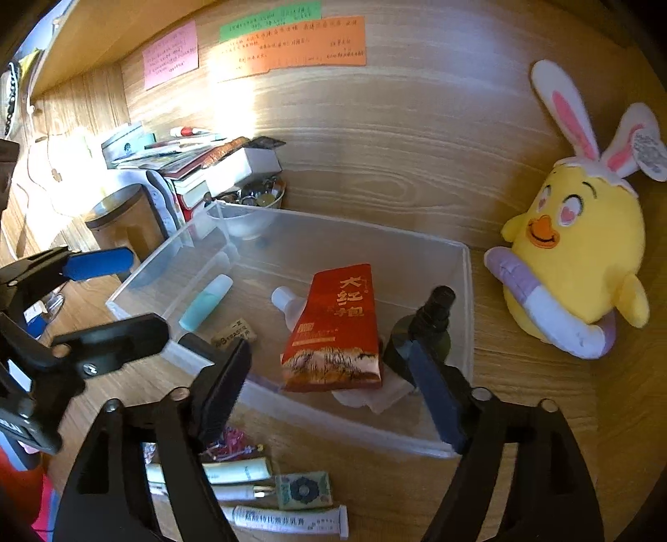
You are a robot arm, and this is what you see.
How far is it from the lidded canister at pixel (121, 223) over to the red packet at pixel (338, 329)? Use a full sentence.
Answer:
The real-world distance between the lidded canister at pixel (121, 223) and the red packet at pixel (338, 329) is approximately 25.8 centimetres.
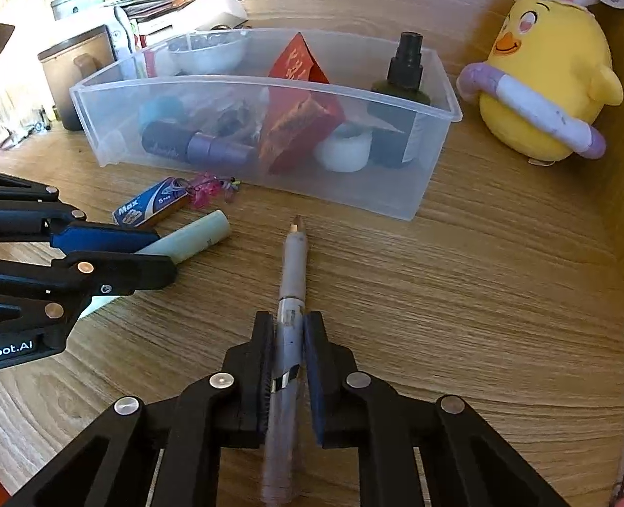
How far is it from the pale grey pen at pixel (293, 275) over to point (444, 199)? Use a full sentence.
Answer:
The real-world distance between the pale grey pen at pixel (293, 275) and point (444, 199) is approximately 12.1 centimetres.
